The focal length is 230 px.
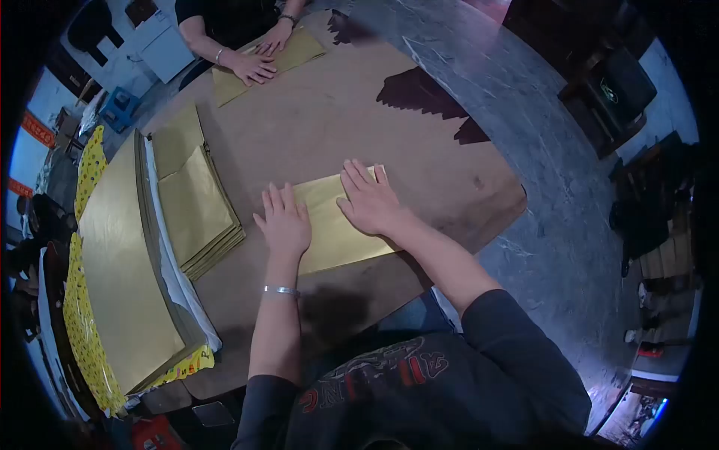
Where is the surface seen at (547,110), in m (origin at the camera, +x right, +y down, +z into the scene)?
(1.317, -0.809, 1.043)

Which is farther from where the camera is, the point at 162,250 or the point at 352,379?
the point at 162,250

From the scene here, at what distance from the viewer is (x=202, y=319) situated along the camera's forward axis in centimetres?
36.9

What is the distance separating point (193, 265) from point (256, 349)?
0.241 meters

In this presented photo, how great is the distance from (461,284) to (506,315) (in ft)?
0.284

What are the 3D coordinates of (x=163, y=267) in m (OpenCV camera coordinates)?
(-0.407, 0.086, 0.345)

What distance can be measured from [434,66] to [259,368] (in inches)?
63.84

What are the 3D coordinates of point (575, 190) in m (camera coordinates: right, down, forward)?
(1.307, -0.212, 0.914)

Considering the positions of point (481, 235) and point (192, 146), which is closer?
point (481, 235)

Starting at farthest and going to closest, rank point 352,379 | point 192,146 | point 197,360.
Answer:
1. point 192,146
2. point 197,360
3. point 352,379

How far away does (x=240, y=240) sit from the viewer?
425 mm

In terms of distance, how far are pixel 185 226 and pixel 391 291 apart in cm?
45.6

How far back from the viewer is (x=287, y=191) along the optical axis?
0.436m

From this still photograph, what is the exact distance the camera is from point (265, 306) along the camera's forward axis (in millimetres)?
328

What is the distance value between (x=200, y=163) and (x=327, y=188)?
0.326m

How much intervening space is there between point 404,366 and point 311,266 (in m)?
0.249

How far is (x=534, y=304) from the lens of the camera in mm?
829

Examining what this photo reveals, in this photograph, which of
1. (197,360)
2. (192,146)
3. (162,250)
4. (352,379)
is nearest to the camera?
(352,379)

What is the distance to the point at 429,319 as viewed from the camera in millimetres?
434

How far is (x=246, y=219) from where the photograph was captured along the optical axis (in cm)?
43.7

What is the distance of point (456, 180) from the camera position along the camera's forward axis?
0.442 metres

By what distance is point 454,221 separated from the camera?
0.425 metres
